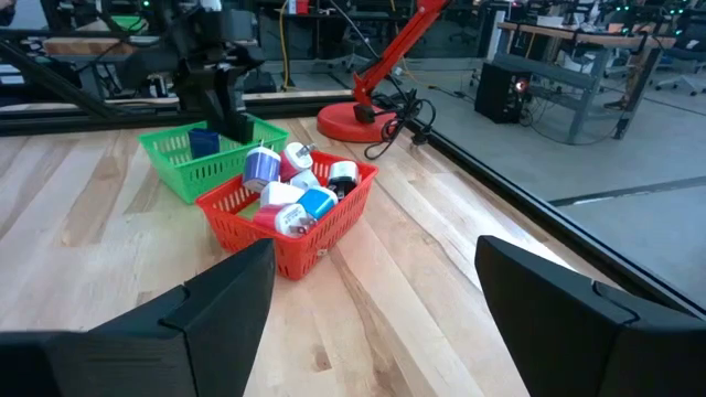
1. Is it a move to the right to line the TCP up with the red bin at (320,237)?
[A] No [B] Yes
A
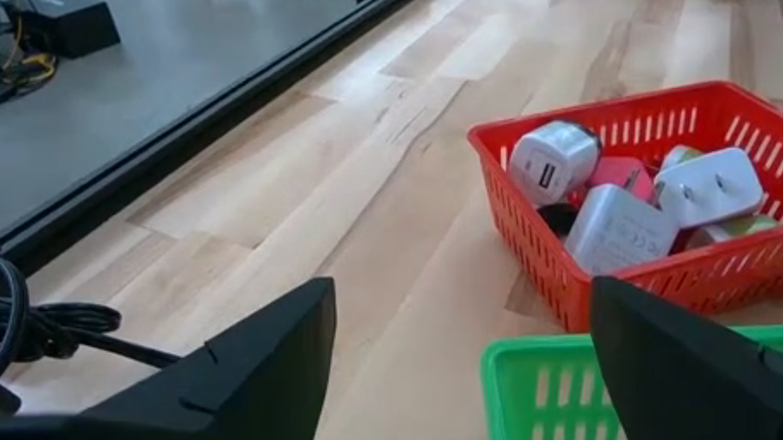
2. Is it a move to the right to line the TCP up with the red basket at (692,195)?
[A] Yes [B] No
A
